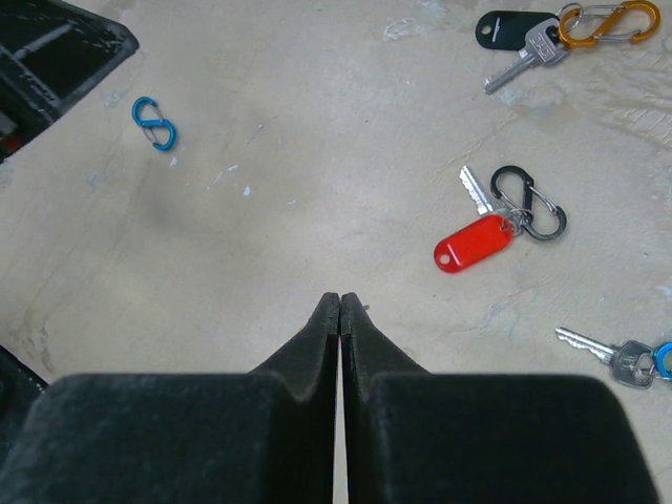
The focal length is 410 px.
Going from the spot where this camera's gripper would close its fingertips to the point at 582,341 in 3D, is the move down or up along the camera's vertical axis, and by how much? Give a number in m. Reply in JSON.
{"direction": "down", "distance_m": 0.032}

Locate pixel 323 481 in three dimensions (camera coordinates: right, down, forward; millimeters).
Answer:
(-3, 39, 72)

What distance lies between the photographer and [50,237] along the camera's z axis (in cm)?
36.1

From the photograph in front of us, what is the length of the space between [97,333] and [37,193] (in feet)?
0.465

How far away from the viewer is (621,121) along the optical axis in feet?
0.751

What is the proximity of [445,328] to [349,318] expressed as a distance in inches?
6.22

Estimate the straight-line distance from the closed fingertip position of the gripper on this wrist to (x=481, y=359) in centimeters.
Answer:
13.9

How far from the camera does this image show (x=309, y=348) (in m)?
0.093

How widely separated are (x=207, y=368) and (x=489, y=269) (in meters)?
0.213

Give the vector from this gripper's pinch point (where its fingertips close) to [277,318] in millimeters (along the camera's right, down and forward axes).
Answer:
(-45, 27, 142)

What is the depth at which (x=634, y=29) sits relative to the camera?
0.227 metres

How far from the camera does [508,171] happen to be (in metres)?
0.245

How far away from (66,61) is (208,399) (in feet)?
0.701

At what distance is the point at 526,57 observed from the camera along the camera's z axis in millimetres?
242

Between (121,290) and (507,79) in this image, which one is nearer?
(507,79)

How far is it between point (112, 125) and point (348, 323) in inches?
12.96

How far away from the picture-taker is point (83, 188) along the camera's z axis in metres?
0.350

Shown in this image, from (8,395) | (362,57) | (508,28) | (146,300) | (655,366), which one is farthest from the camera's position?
(8,395)

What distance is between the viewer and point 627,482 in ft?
0.096

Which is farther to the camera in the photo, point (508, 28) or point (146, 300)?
point (146, 300)

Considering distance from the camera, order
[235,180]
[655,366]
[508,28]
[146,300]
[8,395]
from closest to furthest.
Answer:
[655,366]
[508,28]
[235,180]
[146,300]
[8,395]

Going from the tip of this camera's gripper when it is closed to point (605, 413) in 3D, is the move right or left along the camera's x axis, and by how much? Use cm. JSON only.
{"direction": "right", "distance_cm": 2.2}

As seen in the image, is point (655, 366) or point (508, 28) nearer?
point (655, 366)

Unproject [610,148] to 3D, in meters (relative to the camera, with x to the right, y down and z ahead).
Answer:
(0.151, -0.062, 0.230)

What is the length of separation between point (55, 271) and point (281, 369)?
36.8 centimetres

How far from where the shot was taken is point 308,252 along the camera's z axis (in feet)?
0.937

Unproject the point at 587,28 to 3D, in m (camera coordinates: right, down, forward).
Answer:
(0.140, -0.131, 0.233)
